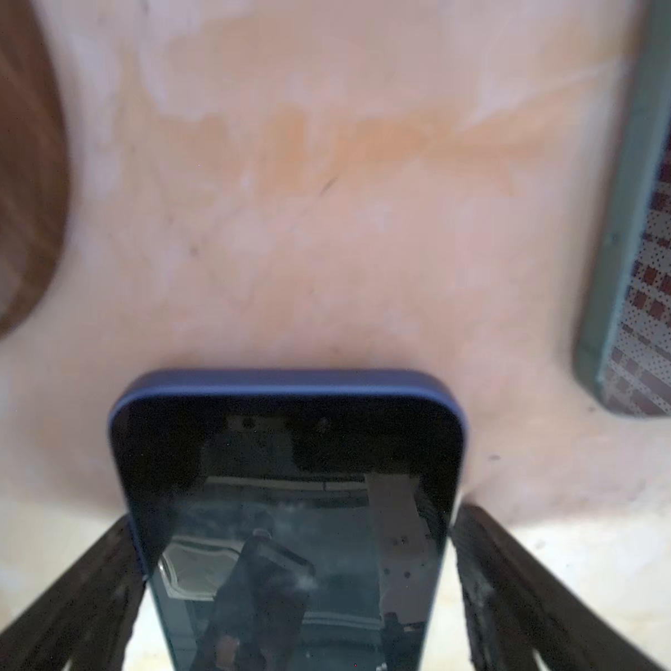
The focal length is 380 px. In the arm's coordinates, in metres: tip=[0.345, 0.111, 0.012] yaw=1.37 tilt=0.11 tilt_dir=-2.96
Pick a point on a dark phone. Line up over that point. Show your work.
Dark phone: pixel (292, 494)
Spot straight below the gripper: (296, 542)
Error right in the image ≈ 0.000 m
Error up in the image ≈ 0.020 m
Image right, in the arm's axes = (cos(yaw), sin(yaw)) = (cos(1.37), sin(1.37)) = (0.199, 0.980)
Image up, in the arm's axes = (-sin(yaw), cos(yaw)) = (-0.980, 0.199)
Move = error right * image right + error up * image up = 0.000 * (0.199, 0.980) + 0.020 * (-0.980, 0.199) = (-0.020, 0.004) m
New position = tip + move = (0.345, 0.111) + (-0.020, 0.004) = (0.325, 0.115) m
Distance to move = sqrt((-0.020)^2 + 0.004^2) = 0.02040 m
Already lined up (within 0.02 m)? 0.02040 >= 0.02, so no
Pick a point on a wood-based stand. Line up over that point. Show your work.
Wood-based stand: pixel (1, 232)
Spot straight below the gripper: (296, 542)
Error right in the image ≈ -0.048 m
Error up in the image ≈ 0.073 m
Image right, in the arm's axes = (cos(yaw), sin(yaw)) = (cos(1.37), sin(1.37)) = (0.199, 0.980)
Image up, in the arm's axes = (-sin(yaw), cos(yaw)) = (-0.980, 0.199)
Move = error right * image right + error up * image up = -0.048 * (0.199, 0.980) + 0.073 * (-0.980, 0.199) = (-0.081, -0.033) m
New position = tip + move = (0.345, 0.111) + (-0.081, -0.033) = (0.264, 0.078) m
Distance to move = sqrt((-0.081)^2 + (-0.033)^2) = 0.087 m
Already lined up (within 0.02 m)? 0.087 >= 0.02, so no
